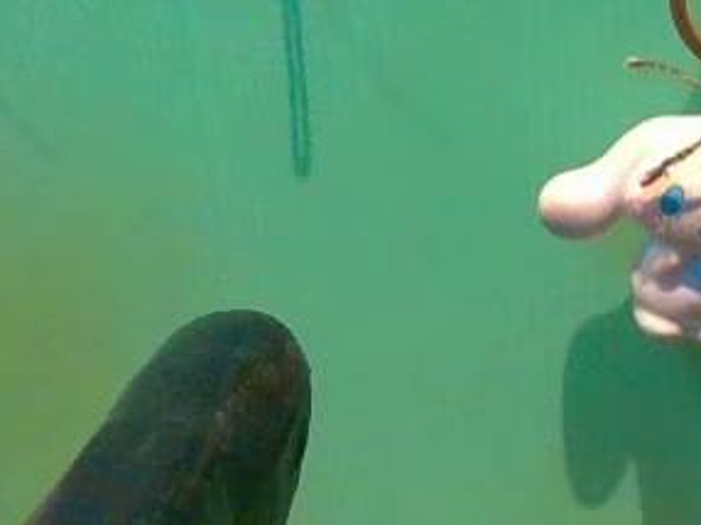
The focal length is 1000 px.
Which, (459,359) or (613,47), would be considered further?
(459,359)

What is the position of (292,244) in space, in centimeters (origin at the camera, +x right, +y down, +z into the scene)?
(-1.1, -0.3, 20.8)

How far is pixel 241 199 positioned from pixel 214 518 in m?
0.140

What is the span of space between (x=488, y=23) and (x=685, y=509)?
10.1cm

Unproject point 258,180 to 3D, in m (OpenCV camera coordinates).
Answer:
(-0.018, -0.016, 0.206)

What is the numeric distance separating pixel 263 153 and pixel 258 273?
2.8 cm

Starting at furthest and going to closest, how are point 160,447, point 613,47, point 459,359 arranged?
1. point 459,359
2. point 613,47
3. point 160,447

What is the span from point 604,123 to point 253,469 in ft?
0.338

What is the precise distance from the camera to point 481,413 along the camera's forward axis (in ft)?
0.664

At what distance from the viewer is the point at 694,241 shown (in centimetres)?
14.0

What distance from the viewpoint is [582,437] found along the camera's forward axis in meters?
0.193

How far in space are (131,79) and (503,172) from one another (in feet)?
0.269

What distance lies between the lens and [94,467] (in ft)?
0.238

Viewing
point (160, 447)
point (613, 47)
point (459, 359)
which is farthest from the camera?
point (459, 359)

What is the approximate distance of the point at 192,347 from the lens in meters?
0.094

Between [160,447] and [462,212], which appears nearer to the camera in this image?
[160,447]

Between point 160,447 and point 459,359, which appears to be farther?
point 459,359

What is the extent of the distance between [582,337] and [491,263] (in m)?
0.022

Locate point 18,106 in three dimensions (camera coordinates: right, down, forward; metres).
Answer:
(-0.072, -0.034, 0.230)

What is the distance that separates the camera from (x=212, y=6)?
19.5cm

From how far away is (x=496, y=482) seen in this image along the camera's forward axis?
0.684 ft

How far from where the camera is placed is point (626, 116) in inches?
6.35

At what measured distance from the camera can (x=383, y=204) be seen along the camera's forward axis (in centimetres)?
19.3
